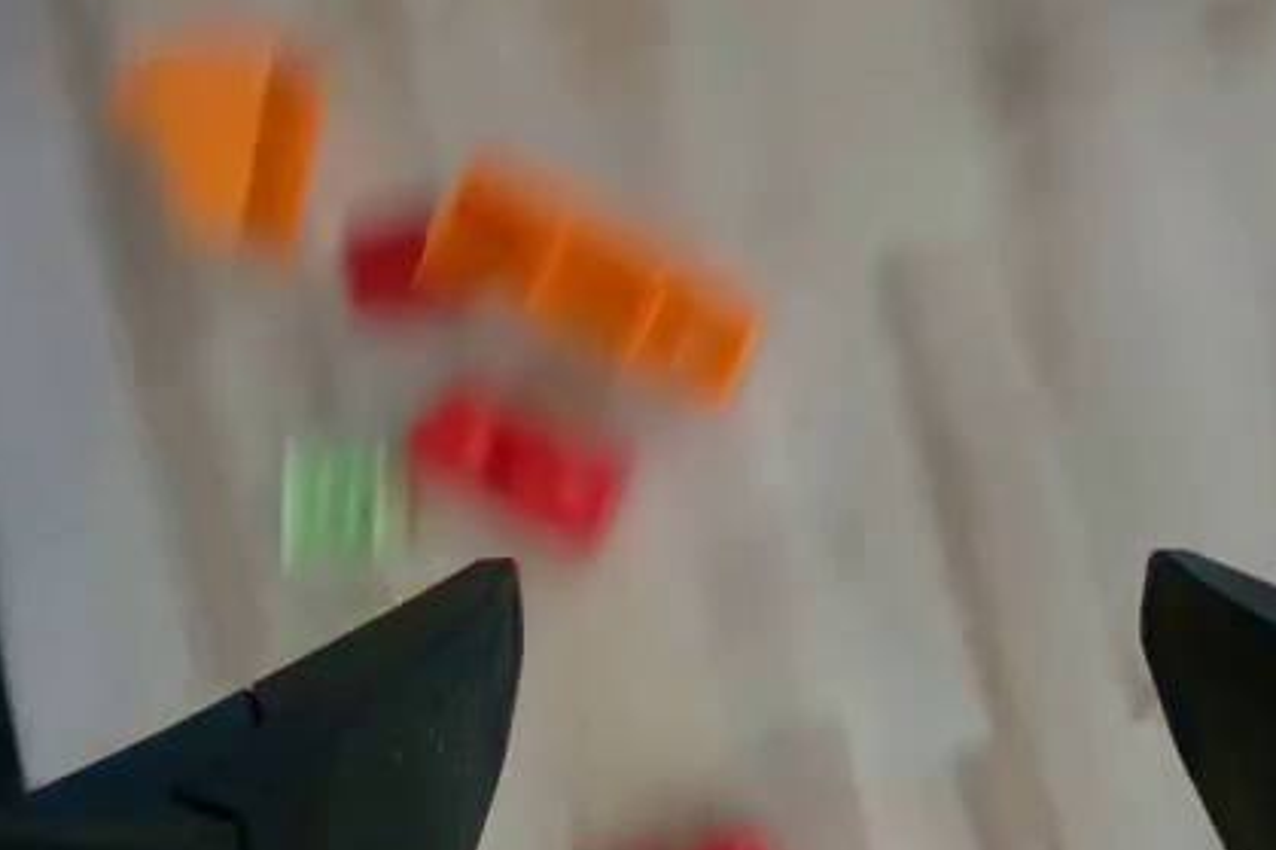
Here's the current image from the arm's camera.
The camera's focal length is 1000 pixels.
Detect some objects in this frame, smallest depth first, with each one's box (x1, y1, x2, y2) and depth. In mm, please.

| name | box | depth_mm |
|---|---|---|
| orange toy block | [417, 158, 563, 305] | 274 |
| long orange toy block | [417, 155, 761, 405] | 275 |
| red toy block | [408, 387, 630, 548] | 284 |
| orange toy block | [524, 222, 667, 366] | 285 |
| orange toy block | [630, 280, 758, 405] | 298 |
| long orange toy block | [113, 34, 323, 253] | 302 |
| green toy block | [280, 439, 408, 570] | 304 |
| red toy block | [344, 213, 460, 317] | 308 |

